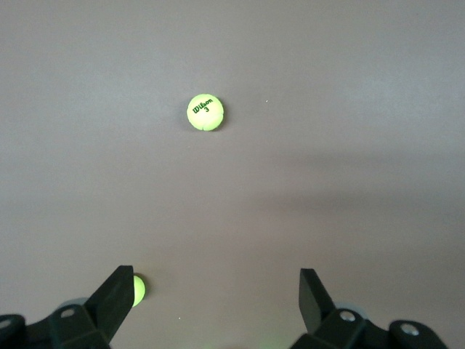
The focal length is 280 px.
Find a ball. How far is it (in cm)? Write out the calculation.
Pixel: (205, 110)
Endpoints: (187, 112), (223, 112)
Span in pixels = 223 - 187 = 36 px
True span ~ 6.7 cm
Distance from the camera = focal length * true span / span in pixels = 280 * 6.7 / 36 = 52.1 cm
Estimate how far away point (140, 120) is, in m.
0.576
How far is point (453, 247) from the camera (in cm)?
61.3
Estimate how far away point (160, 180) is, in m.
0.599
